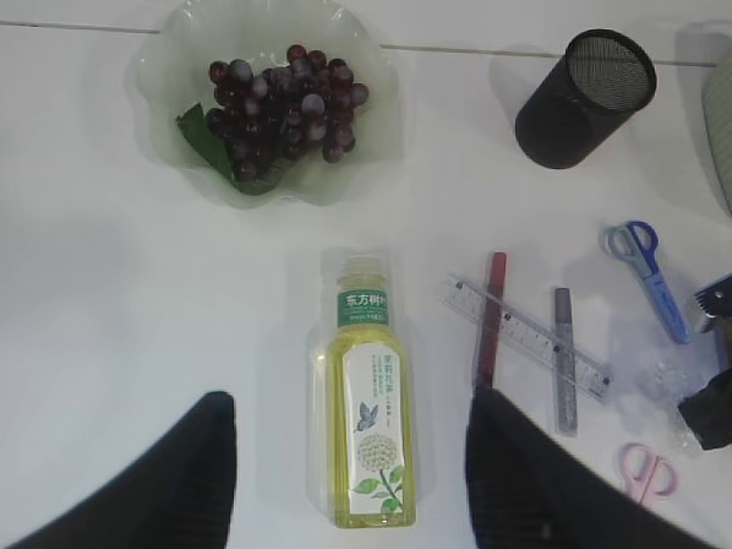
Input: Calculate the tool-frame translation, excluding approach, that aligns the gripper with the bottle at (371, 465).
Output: 17 millimeters right / 204 millimeters down
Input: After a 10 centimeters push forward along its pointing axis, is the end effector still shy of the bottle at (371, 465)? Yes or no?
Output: yes
